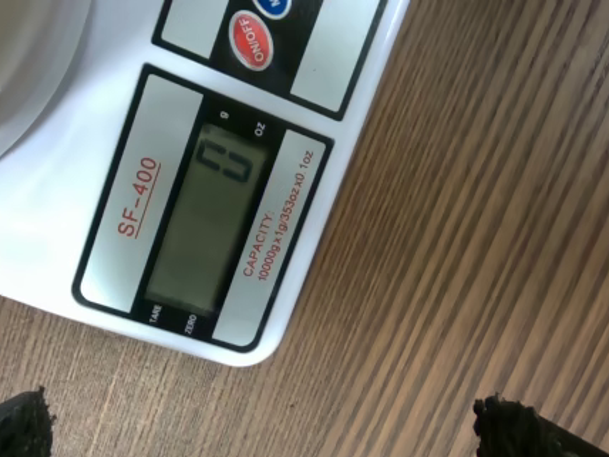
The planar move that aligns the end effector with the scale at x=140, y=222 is 3.7 cm to the left and 2.5 cm up.
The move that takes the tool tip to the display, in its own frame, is 2.0 cm to the left, 2.0 cm up and 5.0 cm forward.
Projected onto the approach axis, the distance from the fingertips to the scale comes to 4.8 cm.
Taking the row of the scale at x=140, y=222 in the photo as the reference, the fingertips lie below it.
